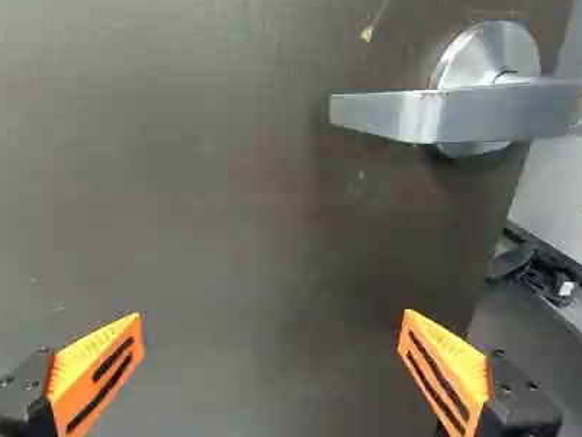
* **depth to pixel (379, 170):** 0.22 m
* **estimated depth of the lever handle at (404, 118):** 0.16 m
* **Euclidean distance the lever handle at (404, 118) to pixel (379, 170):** 0.07 m
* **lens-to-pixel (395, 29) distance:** 0.19 m
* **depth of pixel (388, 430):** 0.34 m
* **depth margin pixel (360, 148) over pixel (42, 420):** 0.11 m
